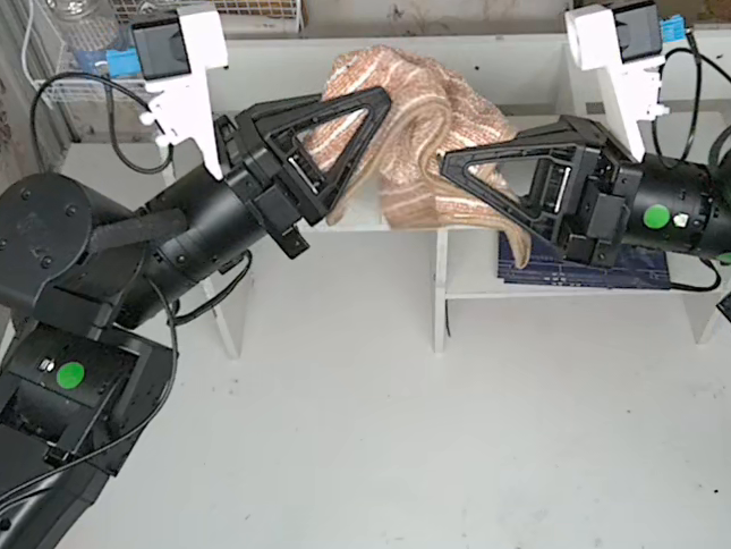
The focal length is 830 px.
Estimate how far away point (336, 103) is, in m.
0.480
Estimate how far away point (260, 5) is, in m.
0.968
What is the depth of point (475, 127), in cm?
48.8
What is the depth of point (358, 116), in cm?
49.3
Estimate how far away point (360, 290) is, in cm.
104.5
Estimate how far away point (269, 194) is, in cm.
44.8
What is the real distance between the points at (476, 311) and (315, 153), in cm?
58.1
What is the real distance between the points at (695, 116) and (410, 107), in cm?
15.7
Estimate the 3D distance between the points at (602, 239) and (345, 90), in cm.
17.3
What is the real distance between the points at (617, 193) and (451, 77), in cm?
13.3
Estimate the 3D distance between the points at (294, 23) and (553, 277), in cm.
41.2
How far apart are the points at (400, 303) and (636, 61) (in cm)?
63.5
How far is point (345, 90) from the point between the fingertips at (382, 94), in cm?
2.4
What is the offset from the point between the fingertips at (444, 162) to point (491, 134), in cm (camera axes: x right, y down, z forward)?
2.7, -1.6, -0.3
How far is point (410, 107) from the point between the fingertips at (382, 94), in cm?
3.8
